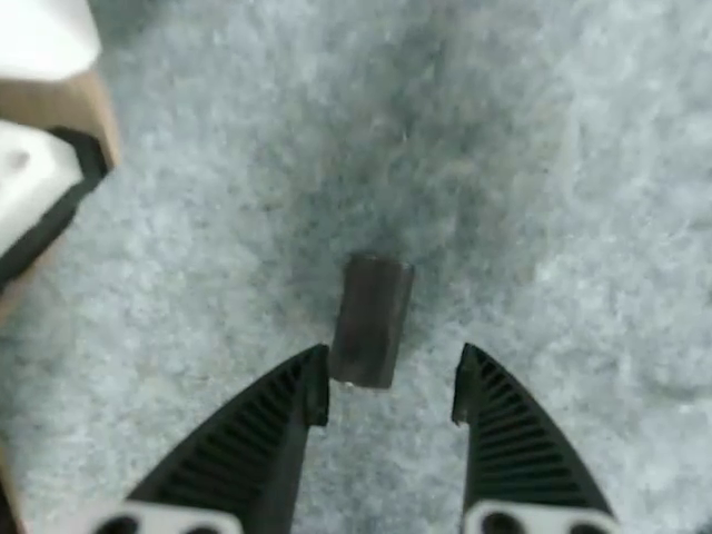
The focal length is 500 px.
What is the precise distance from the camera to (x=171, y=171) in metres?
0.135

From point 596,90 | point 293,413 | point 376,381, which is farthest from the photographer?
point 596,90

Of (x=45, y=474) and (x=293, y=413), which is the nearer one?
(x=293, y=413)

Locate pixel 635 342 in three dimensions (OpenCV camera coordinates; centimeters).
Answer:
(7.8, 2.2, 14.8)

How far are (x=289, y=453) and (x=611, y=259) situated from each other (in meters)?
0.108

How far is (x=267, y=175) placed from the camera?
0.138 m

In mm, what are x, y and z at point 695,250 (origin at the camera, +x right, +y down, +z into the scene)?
(98, -5, 152)

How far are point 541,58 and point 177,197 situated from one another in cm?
11.1

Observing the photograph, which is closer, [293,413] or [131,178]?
[293,413]

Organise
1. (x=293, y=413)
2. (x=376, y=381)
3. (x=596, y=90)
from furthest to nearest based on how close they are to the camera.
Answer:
1. (x=596, y=90)
2. (x=376, y=381)
3. (x=293, y=413)

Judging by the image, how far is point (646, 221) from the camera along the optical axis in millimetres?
150

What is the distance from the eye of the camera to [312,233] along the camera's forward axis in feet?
0.455

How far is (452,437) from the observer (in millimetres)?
142

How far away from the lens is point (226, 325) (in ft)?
0.447

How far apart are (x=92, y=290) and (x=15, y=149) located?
3.9 centimetres

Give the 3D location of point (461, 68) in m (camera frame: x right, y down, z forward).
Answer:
(0.026, -0.057, 0.144)

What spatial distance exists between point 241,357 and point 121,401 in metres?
0.033

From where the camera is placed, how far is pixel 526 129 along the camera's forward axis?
0.146 meters

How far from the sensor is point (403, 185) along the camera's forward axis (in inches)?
5.58

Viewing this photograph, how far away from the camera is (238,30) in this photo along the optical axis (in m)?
0.137

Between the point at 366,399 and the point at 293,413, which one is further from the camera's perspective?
the point at 366,399

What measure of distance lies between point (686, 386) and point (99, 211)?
0.174 metres
